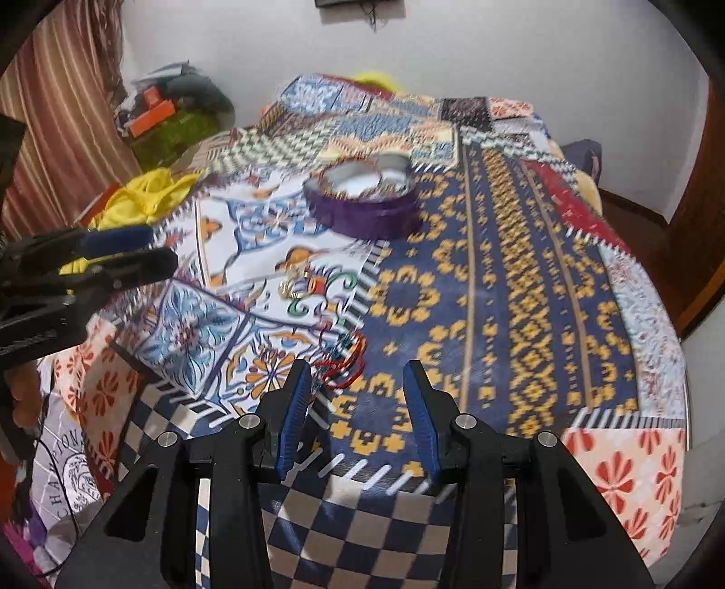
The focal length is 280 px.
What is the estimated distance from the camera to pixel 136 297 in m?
0.192

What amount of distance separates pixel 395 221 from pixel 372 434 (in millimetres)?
139

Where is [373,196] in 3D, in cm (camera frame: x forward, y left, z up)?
(20.9, -1.6, 8.1)

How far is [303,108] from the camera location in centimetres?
53.3

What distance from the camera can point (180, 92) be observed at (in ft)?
3.350

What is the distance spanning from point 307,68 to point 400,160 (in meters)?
1.423

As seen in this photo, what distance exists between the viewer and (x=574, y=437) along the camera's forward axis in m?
0.092

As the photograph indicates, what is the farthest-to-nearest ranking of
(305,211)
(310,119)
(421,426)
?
(310,119)
(305,211)
(421,426)

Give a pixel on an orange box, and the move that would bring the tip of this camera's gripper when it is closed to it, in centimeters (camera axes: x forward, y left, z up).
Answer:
(151,117), offset (83.6, 108.7, 101.8)

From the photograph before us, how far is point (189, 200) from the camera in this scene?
0.241m

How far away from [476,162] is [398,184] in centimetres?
12.1

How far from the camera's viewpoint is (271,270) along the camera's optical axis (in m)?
0.193

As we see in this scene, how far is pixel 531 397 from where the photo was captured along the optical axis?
0.353ft

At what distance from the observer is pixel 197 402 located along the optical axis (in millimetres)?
130

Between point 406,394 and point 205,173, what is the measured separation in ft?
1.378

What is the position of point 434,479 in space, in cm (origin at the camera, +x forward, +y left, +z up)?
(6.4, -2.3, -5.0)

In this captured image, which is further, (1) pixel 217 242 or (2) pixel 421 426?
(1) pixel 217 242

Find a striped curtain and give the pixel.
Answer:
(59, 103)

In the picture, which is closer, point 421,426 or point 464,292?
point 421,426
